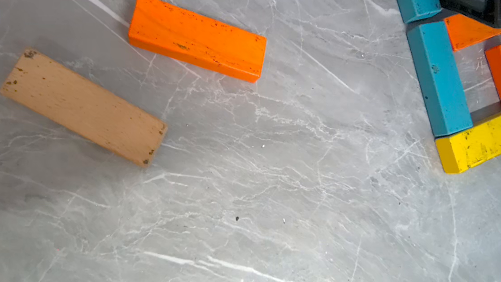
I need to know which is nearer the camera, the yellow block seen at <476, 144> or the rectangle seen at <45, 86>.
the rectangle
What does the rectangle seen at <45, 86> measure across (mm)?
29 mm
Along its longest axis, how long is the orange block seen at <168, 30> (mm)?
87 mm
Teleop here, how wide is the orange block seen at <168, 30> so I can set the jaws (mm)?
31 mm
